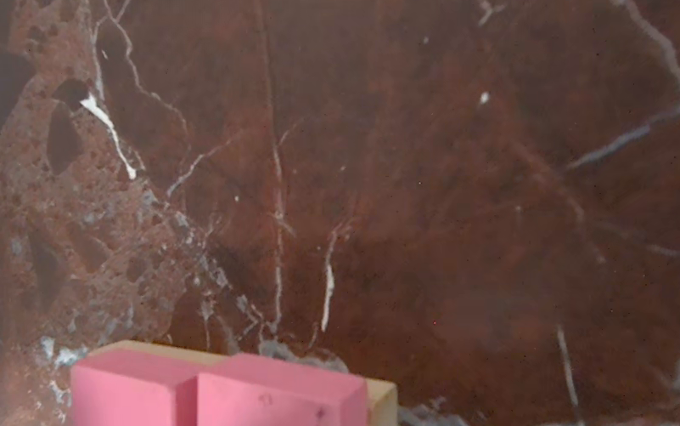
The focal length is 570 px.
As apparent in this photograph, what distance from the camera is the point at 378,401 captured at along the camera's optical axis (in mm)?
109

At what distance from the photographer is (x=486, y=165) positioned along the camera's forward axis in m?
0.111

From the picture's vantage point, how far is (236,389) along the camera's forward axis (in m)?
0.099

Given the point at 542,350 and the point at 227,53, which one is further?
the point at 227,53

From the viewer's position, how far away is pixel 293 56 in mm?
126

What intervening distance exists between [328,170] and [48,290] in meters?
0.095

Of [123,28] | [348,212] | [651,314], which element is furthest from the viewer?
[123,28]

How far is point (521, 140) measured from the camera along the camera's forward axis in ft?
0.358

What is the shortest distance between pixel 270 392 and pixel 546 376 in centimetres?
5.0

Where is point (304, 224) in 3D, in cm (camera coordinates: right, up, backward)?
(-0.9, -0.3, -12.6)

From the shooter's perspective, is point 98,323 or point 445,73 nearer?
point 445,73

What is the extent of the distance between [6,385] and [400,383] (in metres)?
0.129

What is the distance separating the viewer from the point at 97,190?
0.151 metres

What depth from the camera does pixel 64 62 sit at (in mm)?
154

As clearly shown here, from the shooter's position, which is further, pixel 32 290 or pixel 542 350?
pixel 32 290

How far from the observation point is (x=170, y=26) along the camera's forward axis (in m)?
0.139

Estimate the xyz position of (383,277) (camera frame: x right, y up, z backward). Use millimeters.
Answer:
(8, -13, -120)

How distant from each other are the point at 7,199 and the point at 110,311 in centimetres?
5.1

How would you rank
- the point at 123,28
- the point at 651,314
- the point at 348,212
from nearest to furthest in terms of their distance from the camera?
the point at 651,314 < the point at 348,212 < the point at 123,28

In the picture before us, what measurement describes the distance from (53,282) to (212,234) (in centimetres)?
5.9

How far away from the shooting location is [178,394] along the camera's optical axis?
0.106 meters

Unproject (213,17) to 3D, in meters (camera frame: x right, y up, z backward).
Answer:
(-0.030, 0.042, -0.134)

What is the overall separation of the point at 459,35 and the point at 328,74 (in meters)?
0.027
